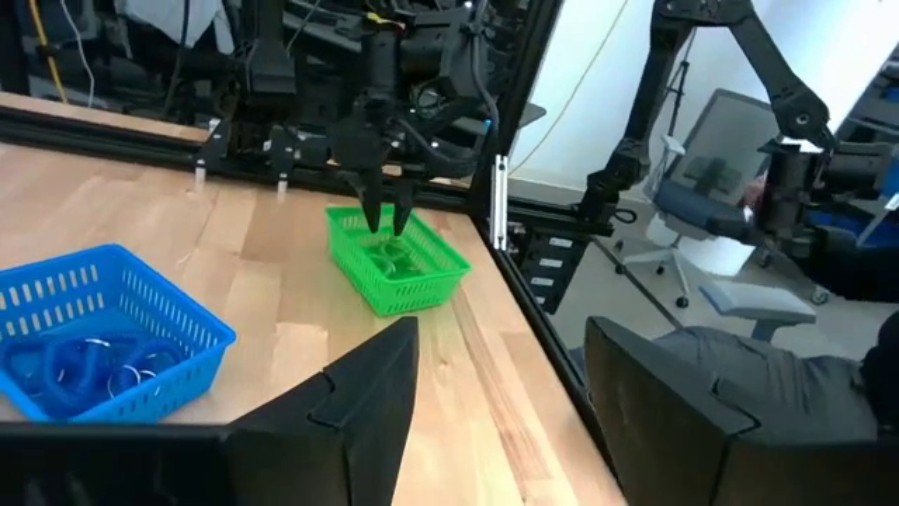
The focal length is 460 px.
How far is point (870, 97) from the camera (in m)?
2.934
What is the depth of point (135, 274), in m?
0.378
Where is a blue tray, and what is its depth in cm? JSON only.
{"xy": [155, 352], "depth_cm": 35.4}
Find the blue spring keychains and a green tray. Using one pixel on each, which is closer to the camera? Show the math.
Blue spring keychains: at (63, 368), depth ~ 32.2 cm
Green tray: at (427, 277), depth ~ 48.3 cm
Compare the depths: 32.2 < 48.3
Closer: blue spring keychains
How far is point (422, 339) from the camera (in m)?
0.485
